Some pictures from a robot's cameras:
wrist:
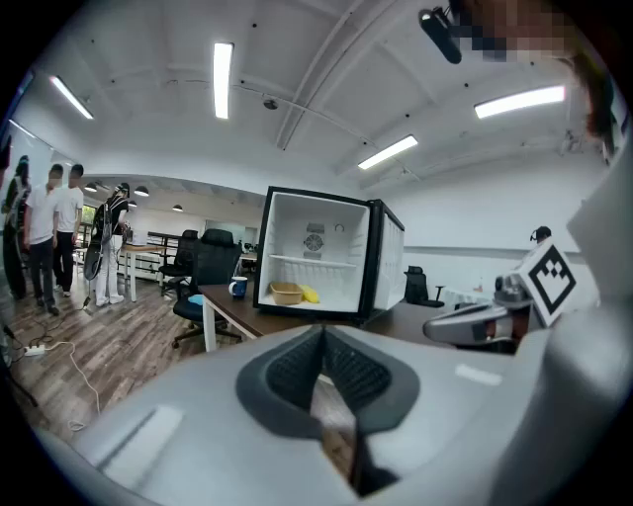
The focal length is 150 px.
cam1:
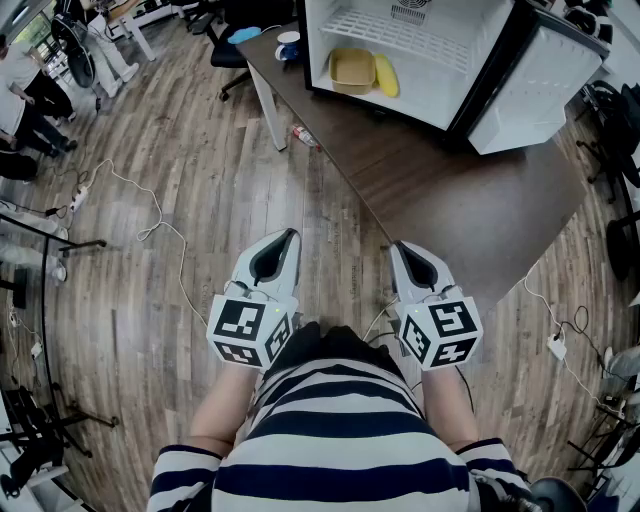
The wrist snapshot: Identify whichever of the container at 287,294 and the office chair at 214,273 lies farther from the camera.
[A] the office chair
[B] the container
[A] the office chair
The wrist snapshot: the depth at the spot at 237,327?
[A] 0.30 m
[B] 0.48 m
[B] 0.48 m
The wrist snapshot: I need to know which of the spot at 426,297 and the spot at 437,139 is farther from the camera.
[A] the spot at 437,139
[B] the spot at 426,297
[B] the spot at 426,297
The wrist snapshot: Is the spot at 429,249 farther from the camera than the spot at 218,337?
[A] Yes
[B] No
[A] Yes
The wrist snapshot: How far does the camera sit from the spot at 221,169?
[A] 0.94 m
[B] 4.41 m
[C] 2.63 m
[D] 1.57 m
[C] 2.63 m
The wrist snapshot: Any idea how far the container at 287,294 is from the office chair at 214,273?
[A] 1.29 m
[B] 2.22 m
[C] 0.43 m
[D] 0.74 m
[A] 1.29 m
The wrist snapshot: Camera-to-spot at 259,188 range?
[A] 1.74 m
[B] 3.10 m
[B] 3.10 m
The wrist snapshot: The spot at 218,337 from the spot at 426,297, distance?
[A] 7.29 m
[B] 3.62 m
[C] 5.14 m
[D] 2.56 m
[B] 3.62 m
